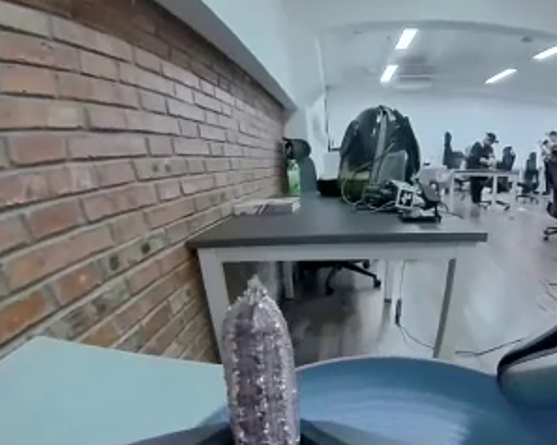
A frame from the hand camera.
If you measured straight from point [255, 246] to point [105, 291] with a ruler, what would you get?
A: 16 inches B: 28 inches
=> A
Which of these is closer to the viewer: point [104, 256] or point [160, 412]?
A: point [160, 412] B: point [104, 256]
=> A
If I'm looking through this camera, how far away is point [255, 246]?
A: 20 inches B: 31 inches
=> B
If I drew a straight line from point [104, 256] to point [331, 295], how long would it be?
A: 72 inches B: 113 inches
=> A
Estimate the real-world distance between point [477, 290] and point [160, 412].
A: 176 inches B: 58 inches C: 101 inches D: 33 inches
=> C
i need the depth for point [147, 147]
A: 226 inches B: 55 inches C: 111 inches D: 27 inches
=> D
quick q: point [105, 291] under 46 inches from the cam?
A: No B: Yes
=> B
